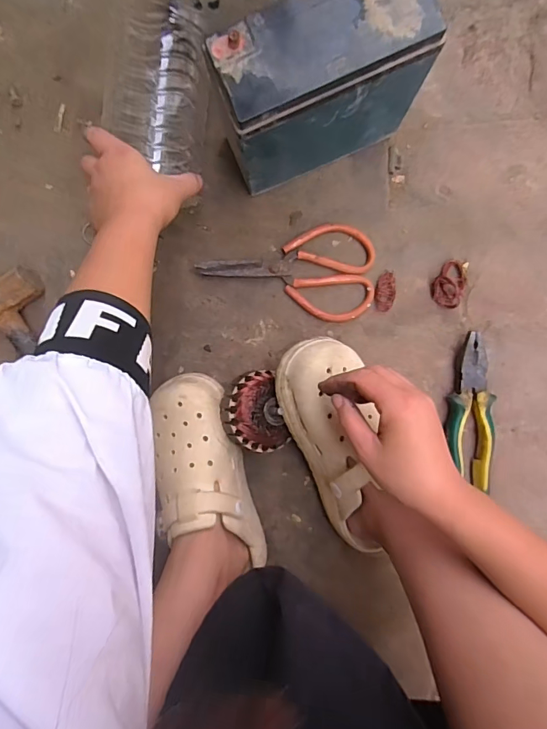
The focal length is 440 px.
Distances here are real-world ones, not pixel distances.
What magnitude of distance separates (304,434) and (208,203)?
0.286m

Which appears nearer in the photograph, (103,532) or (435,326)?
(103,532)

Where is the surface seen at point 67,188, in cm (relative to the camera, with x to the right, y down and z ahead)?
(-24.1, -20.6, 51.5)

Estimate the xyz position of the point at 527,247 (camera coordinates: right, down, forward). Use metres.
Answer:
(0.295, -0.136, 0.510)

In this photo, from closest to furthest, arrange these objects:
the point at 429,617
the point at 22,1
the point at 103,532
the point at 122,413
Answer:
the point at 103,532, the point at 122,413, the point at 429,617, the point at 22,1

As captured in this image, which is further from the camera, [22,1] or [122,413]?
[22,1]

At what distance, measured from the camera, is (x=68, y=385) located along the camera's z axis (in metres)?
0.219

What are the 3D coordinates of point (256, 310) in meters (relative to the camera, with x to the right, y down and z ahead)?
(-0.021, -0.064, 0.518)

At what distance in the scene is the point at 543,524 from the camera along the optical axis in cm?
53.2

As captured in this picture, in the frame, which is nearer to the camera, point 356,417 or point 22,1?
point 356,417

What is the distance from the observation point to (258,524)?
0.521 metres

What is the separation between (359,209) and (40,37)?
41.4 centimetres

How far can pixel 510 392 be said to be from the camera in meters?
0.516

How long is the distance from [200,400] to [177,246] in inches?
7.32

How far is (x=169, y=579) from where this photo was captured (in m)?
0.406

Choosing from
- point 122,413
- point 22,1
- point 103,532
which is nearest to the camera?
point 103,532

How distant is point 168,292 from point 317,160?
0.227 meters

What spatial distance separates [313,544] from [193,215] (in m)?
0.419

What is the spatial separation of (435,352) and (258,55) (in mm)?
350

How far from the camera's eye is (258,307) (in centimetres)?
51.7

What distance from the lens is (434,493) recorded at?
326 mm

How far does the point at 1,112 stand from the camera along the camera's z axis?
508 millimetres

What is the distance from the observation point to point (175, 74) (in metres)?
0.427
